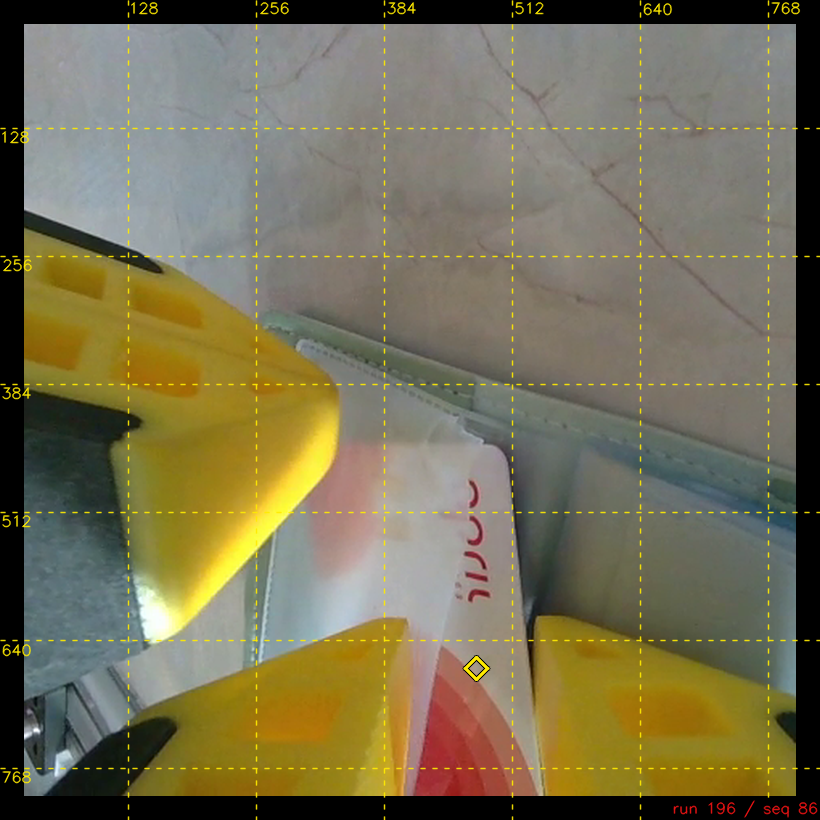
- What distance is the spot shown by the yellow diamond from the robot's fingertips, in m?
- ~0.010 metres
